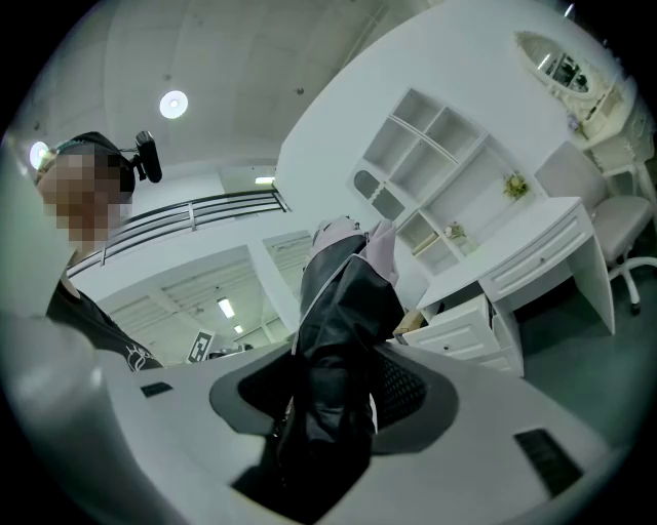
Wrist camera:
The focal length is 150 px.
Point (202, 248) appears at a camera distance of 1.63 m.
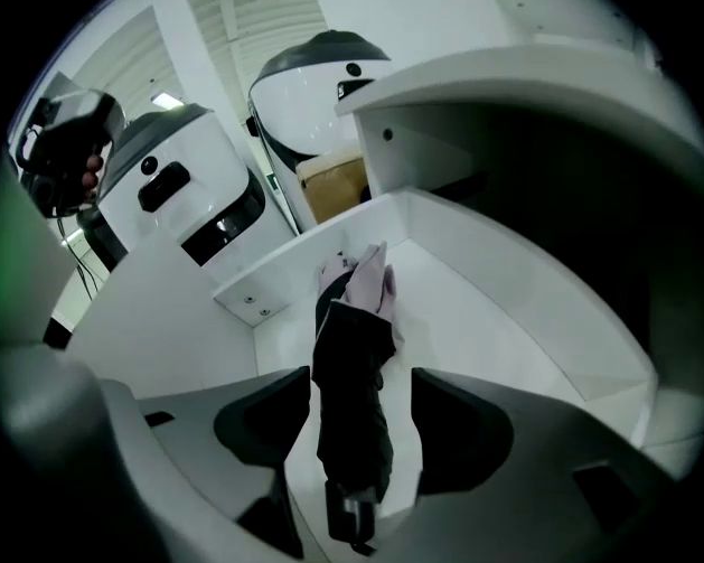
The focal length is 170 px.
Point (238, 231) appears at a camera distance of 0.47 m.
